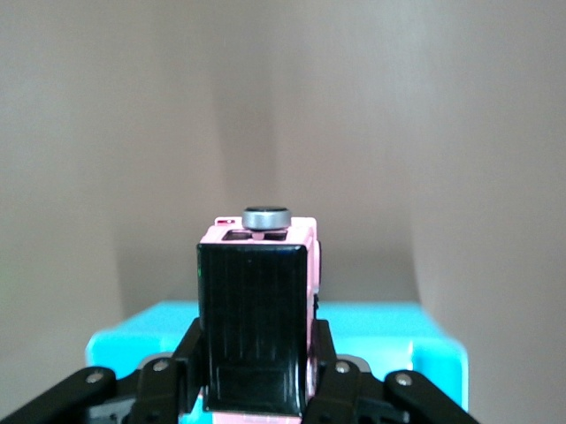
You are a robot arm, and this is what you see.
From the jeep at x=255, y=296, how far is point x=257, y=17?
30.6 centimetres
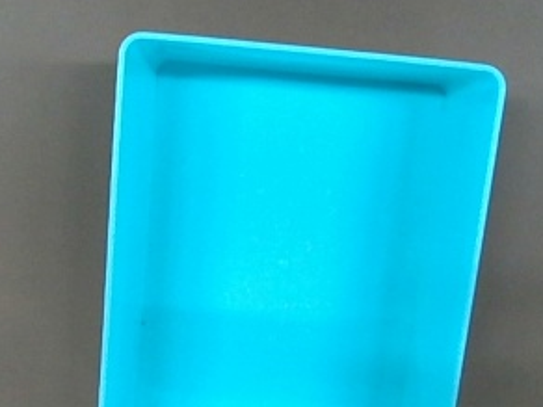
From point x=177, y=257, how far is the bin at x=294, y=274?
9.2 centimetres
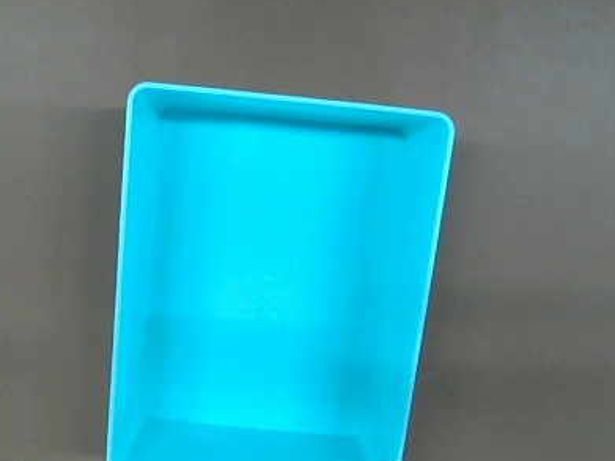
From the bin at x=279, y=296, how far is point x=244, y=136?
14.9 centimetres
